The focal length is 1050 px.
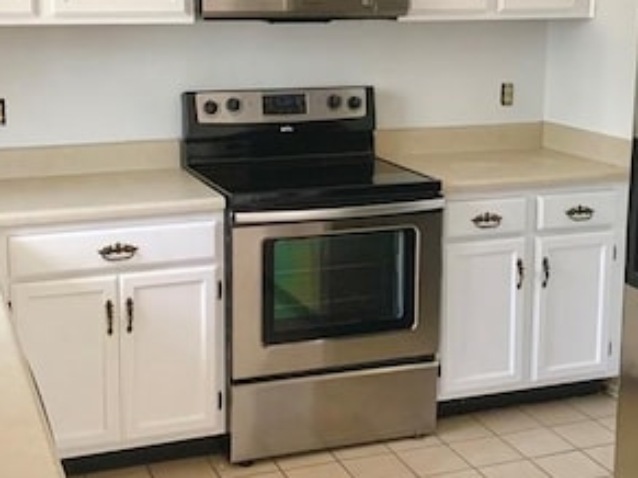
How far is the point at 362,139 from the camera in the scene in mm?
3986

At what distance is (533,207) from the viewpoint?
3724 millimetres

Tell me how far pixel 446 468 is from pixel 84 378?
121 cm

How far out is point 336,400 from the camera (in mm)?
3555

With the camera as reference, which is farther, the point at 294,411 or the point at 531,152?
the point at 531,152

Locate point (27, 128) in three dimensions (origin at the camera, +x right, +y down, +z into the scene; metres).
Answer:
(-1.00, -0.38, 3.60)

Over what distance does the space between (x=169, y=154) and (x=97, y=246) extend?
2.23 ft

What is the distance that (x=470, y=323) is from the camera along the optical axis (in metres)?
3.74

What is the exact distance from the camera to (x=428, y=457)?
11.8 ft

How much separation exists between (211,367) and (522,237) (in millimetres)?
1192

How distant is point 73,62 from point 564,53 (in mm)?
1945

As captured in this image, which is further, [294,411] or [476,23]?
[476,23]

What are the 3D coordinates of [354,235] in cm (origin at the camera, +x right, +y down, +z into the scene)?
(12, -1, 346)

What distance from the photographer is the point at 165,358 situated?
11.0 feet

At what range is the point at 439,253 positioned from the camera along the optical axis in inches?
141

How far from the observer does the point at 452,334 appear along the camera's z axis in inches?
147

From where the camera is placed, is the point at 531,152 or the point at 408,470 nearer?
the point at 408,470

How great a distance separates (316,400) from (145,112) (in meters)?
1.18

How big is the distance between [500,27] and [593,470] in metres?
1.76

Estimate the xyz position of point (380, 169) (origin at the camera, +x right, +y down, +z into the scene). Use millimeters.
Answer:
(219, -247, 3727)

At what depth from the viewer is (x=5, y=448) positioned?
4.89 ft
